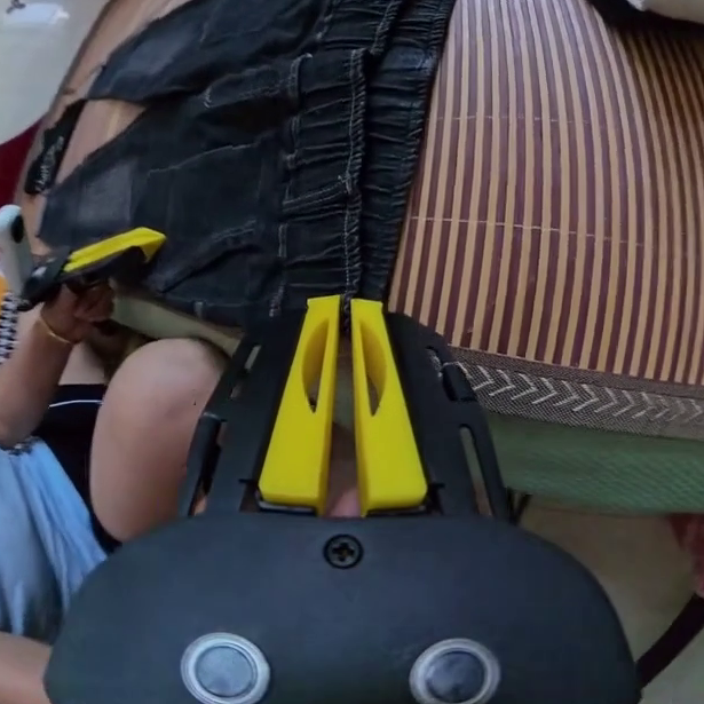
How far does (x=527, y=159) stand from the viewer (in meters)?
0.170

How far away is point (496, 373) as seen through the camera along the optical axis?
0.194 meters

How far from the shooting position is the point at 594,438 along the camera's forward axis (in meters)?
0.179

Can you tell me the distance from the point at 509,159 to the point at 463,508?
8.36 inches

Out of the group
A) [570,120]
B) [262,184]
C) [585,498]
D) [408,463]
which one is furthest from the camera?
[262,184]

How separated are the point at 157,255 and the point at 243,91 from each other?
0.224 metres

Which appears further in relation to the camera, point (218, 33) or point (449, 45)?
point (218, 33)

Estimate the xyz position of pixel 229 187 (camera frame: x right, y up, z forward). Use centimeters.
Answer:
(-12.3, 16.1, 27.7)

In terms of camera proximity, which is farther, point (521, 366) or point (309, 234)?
point (309, 234)

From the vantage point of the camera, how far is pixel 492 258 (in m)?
0.188

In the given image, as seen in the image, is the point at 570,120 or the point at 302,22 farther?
the point at 302,22

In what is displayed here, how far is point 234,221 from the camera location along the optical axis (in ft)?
0.903

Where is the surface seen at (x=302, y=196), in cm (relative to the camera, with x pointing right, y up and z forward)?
(-3.9, 12.1, 22.8)

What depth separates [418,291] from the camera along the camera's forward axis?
0.210 meters

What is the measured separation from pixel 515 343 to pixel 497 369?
0.020 m

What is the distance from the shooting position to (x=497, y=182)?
181 millimetres

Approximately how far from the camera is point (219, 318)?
0.276 metres

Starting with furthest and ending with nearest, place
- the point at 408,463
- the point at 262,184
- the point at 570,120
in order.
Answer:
1. the point at 262,184
2. the point at 570,120
3. the point at 408,463

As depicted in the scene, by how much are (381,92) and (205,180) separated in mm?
211

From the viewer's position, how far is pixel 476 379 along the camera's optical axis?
19.9 centimetres

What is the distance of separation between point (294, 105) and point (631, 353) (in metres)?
0.319

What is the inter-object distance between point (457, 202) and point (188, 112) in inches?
15.05

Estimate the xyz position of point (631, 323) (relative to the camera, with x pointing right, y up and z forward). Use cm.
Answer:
(17.4, 1.1, 15.5)
